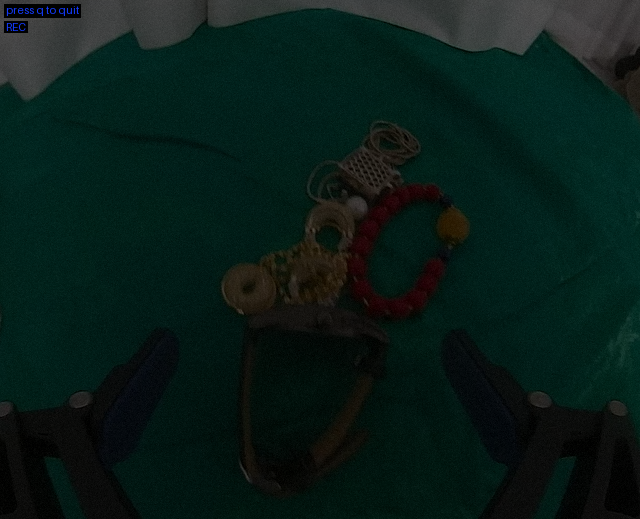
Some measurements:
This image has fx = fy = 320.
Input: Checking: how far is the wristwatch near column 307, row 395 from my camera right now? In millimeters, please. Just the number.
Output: 118
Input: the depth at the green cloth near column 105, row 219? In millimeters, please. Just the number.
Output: 137
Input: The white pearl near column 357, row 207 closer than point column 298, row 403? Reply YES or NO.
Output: NO
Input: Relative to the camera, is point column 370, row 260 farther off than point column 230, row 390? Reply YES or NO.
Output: YES
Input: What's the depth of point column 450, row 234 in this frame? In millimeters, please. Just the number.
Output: 149
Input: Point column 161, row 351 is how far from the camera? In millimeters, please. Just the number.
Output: 92
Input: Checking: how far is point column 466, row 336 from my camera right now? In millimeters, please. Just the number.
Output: 98
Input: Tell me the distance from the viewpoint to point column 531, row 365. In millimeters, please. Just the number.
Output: 130
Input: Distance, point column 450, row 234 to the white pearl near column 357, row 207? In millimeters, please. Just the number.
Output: 49
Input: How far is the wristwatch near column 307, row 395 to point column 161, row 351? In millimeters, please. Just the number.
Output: 58
